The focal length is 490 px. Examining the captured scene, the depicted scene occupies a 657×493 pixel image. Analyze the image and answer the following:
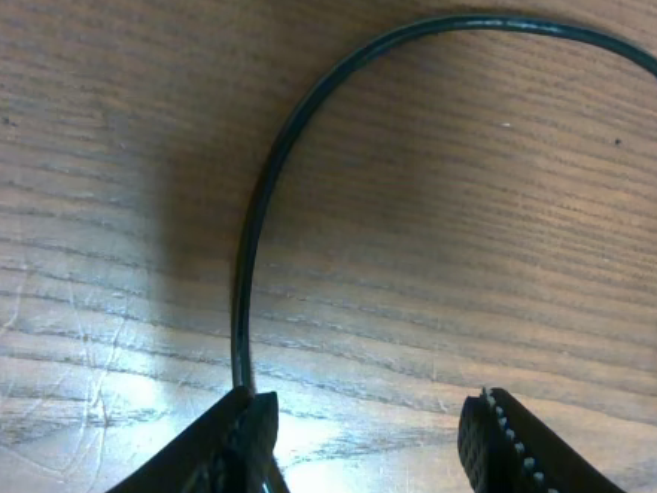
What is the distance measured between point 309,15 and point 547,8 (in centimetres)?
7.3

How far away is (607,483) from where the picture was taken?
58mm

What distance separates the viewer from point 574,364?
6.19 inches

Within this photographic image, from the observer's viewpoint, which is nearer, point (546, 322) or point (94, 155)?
point (94, 155)

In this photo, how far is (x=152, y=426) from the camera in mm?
137

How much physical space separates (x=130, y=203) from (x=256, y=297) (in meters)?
0.041

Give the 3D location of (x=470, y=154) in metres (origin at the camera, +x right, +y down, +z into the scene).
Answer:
(0.043, -0.028, 0.143)

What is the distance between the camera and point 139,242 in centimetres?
13.1

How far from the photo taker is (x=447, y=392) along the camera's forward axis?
15.0cm

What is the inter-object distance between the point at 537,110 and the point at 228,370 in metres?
0.120

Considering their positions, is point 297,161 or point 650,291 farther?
point 650,291

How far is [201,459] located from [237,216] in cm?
7.6

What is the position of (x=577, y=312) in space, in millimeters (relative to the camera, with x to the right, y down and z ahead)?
(83, 22, 155)

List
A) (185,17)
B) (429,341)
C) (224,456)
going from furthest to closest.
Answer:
(429,341) > (185,17) > (224,456)

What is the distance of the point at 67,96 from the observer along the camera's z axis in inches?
4.89

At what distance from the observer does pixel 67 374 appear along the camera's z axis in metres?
0.132

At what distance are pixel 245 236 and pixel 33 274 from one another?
0.174 ft

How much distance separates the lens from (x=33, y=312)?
0.129 meters

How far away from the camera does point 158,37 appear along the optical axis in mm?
126

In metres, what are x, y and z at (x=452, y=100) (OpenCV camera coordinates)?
(0.037, -0.043, 0.140)

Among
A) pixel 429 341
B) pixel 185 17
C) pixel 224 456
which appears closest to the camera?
pixel 224 456

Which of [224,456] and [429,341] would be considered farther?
[429,341]

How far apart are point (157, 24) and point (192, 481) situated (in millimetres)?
109
